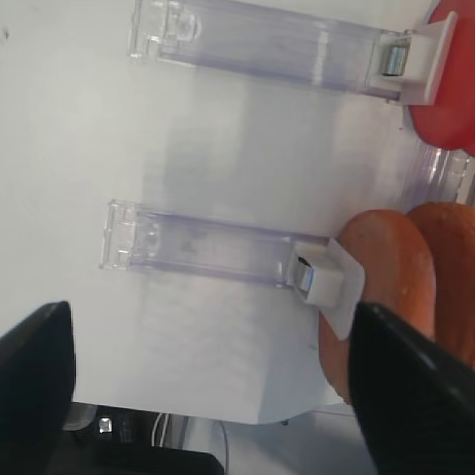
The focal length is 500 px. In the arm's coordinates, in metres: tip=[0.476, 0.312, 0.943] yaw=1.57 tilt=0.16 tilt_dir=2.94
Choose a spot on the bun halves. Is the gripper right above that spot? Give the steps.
Bun halves: at (424, 291)
Going straight down, the gripper lands at: (197, 192)
Offset right in the image ≈ 0.088 m
Offset up in the image ≈ -0.024 m
Image right, in the arm's axes = (cos(yaw), sin(yaw)) = (cos(1.57), sin(1.57)) = (0.001, 1.000)
Image up, in the arm's axes = (-sin(yaw), cos(yaw)) = (-1.000, 0.001)
Move = offset right × image right + offset up × image up = 0.088 × (0.001, 1.000) + (-0.024) × (-1.000, 0.001) = (0.024, 0.088) m
Target = tip + move = (0.476, 0.312) + (0.024, 0.088) = (0.500, 0.400) m
Length of the move = √(0.024² + 0.088²) = 0.091 m
Lined up (within 0.02 m)? 0.091 ≥ 0.02, so no
